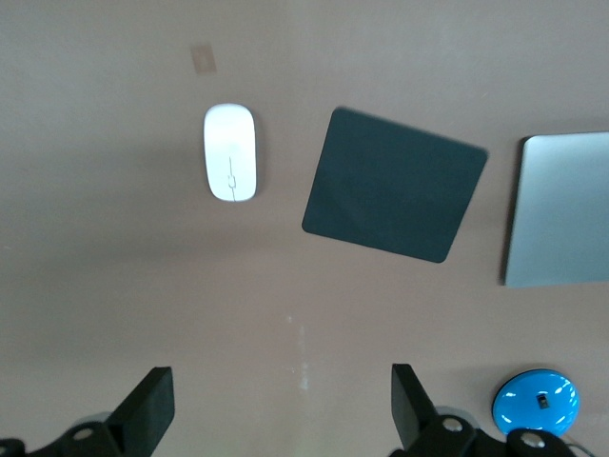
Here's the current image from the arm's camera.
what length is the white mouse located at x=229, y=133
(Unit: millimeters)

I'd put the white mouse located at x=229, y=133 at 113 millimeters.

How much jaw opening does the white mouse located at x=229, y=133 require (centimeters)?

Best guess: 5.9 centimeters.

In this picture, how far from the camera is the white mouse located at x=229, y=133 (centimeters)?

It's roughly 42.5 centimeters from the lens.

